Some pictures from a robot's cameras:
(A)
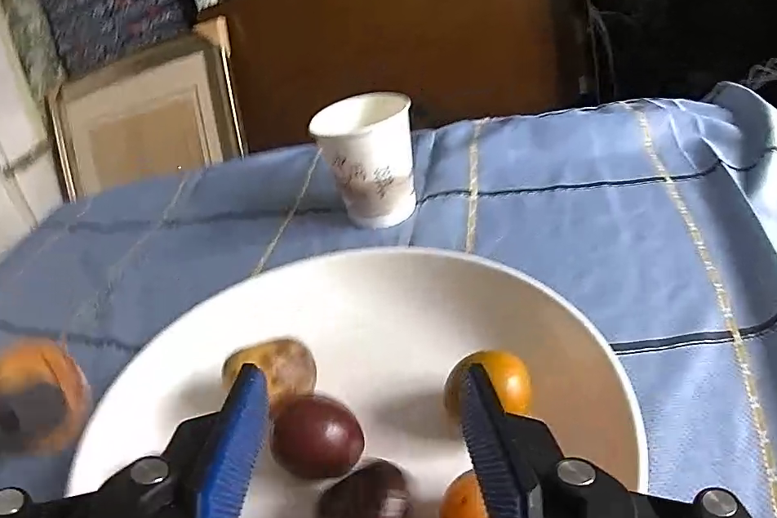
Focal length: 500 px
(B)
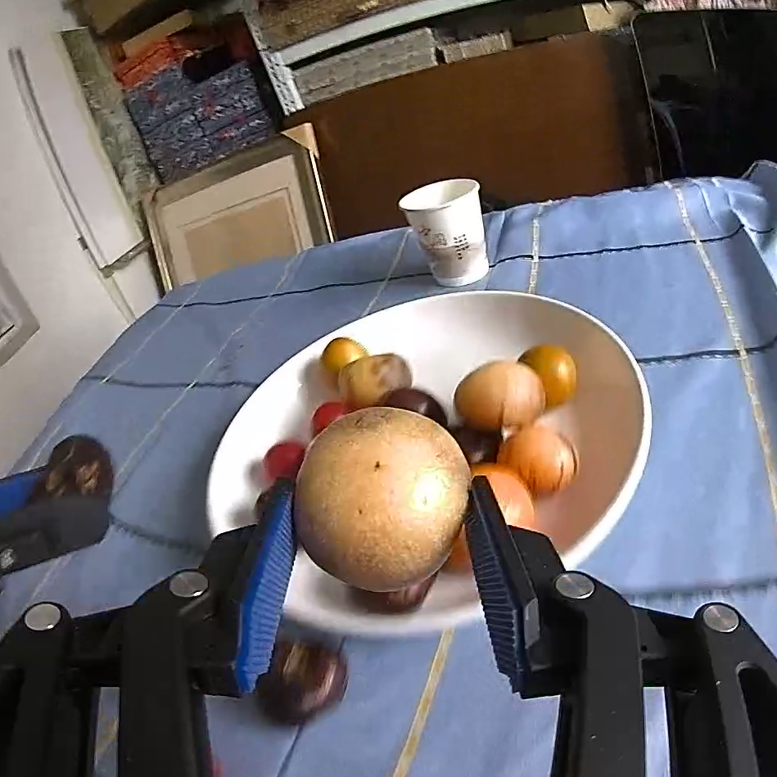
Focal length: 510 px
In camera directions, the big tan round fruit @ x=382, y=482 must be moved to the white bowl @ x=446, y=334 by 0.046 meters to the right, 0.046 meters up and 0.266 meters forward.
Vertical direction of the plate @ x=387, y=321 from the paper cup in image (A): down
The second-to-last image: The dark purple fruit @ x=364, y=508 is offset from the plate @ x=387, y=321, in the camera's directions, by 0.012 meters to the left, 0.057 meters down and 0.108 meters back.
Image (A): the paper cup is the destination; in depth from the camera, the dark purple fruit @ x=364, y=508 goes farther
